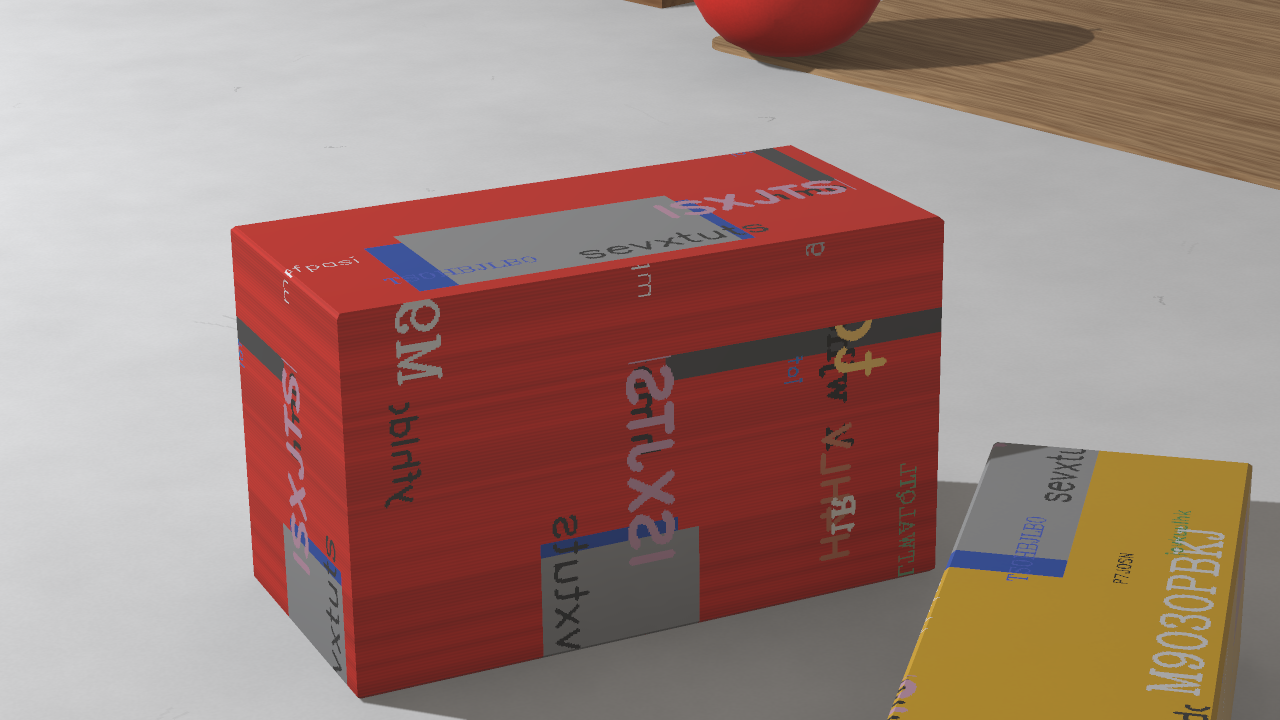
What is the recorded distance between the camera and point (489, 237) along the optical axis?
50.7 centimetres

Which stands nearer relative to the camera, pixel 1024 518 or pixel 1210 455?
pixel 1024 518

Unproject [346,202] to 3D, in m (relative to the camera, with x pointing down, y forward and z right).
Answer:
(-0.046, 0.791, -0.086)

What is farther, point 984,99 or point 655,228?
point 984,99

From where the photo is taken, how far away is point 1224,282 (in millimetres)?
711

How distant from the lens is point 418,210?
0.524m

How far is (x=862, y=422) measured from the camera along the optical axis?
1.711 feet

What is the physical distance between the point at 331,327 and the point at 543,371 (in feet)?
0.135

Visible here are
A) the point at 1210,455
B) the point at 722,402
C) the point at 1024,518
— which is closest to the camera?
the point at 1024,518

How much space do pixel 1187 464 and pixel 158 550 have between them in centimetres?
21.1

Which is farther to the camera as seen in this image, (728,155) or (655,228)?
(728,155)

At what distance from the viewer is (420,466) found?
48.2 centimetres

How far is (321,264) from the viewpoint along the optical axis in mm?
493

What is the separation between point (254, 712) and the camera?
0.487 metres

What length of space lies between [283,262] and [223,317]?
0.205 m

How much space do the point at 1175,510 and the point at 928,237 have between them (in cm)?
7.8

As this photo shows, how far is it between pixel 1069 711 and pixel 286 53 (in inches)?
24.55

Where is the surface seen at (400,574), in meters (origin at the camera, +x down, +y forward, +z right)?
(0.039, 0.487, -0.043)

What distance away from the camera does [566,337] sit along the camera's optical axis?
48.7 centimetres

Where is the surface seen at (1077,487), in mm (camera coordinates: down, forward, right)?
(23, 479, 78)

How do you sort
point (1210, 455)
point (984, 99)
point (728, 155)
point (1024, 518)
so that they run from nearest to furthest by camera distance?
point (1024, 518) → point (728, 155) → point (1210, 455) → point (984, 99)

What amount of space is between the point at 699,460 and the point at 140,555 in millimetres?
125

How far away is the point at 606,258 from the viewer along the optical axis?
19.44 inches
